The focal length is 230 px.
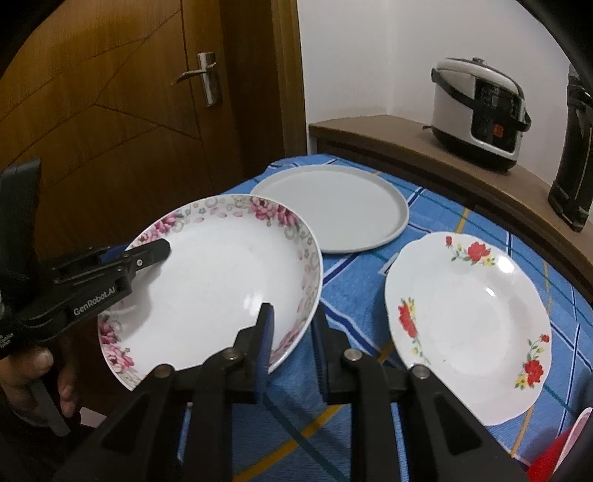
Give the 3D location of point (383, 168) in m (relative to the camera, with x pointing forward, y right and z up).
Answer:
(0.383, 0.176, 0.160)

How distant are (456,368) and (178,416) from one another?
0.17m

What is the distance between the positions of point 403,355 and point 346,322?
2.13 inches

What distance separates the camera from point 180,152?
0.49 metres

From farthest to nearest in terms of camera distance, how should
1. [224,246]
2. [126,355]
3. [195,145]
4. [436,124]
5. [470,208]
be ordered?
[195,145] > [436,124] > [470,208] > [224,246] > [126,355]

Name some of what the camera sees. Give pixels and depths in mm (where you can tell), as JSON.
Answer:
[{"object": "blue checked tablecloth", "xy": [355, 289], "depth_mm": 178}, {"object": "rice cooker", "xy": [478, 111]}, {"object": "black flask", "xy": [571, 159]}, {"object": "plain grey plate", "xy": [334, 208], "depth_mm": 269}]

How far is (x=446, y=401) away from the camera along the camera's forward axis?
0.152ft

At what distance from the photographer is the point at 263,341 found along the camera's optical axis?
0.09 m

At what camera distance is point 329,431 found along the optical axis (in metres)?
0.10

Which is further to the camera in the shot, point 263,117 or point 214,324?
point 263,117

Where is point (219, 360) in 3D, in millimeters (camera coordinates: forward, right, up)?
(70, -25, -38)

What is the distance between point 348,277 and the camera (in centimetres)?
18.7

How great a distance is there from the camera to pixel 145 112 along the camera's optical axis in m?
0.37

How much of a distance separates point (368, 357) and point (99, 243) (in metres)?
0.63

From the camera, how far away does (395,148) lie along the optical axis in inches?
13.40

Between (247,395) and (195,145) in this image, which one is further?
(195,145)

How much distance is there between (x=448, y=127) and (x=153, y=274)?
498 mm

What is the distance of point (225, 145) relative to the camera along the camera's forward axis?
561 millimetres
